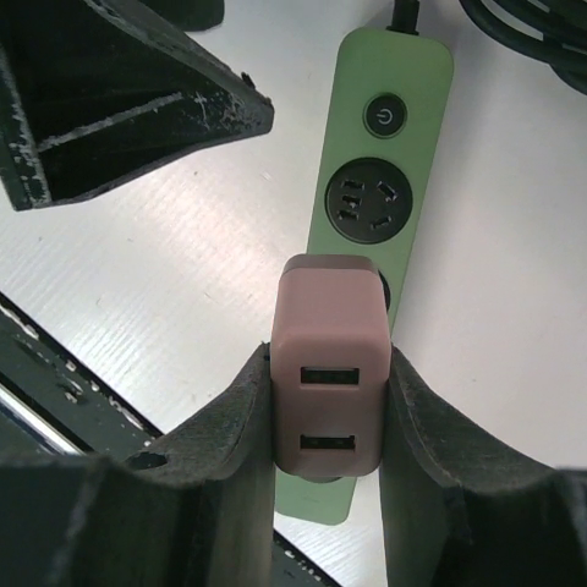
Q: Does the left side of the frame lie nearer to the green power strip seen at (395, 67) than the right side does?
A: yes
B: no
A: B
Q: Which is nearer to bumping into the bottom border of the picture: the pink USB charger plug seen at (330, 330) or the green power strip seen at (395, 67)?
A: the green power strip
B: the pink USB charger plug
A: B
